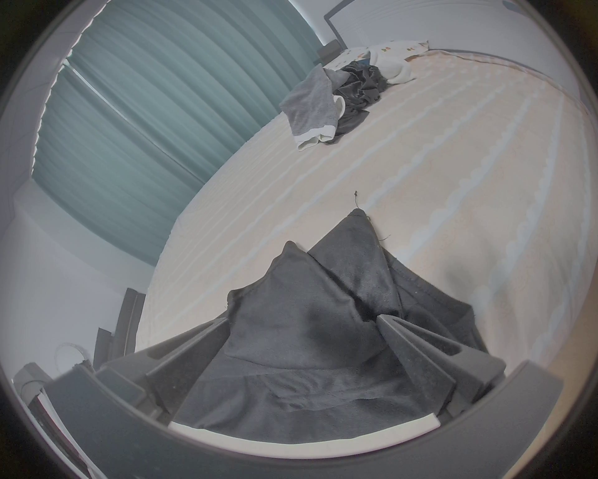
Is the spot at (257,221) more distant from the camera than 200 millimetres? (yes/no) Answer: yes
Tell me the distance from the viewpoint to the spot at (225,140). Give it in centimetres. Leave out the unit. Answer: 125.4
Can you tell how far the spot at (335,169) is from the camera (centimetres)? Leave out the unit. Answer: 25.6
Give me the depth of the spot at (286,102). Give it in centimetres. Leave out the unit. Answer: 33.9
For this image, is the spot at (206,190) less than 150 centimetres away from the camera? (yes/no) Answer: yes
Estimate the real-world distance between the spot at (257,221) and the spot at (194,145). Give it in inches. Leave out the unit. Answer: 58.2
